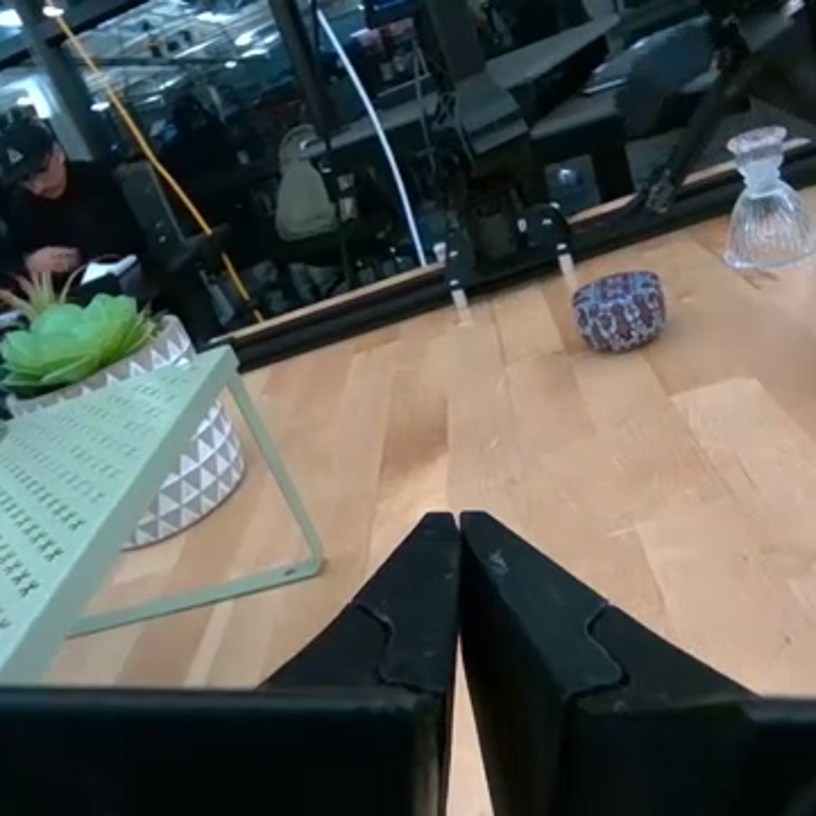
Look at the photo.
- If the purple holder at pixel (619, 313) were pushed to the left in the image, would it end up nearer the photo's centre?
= yes
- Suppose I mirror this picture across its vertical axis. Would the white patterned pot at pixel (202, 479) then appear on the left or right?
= right
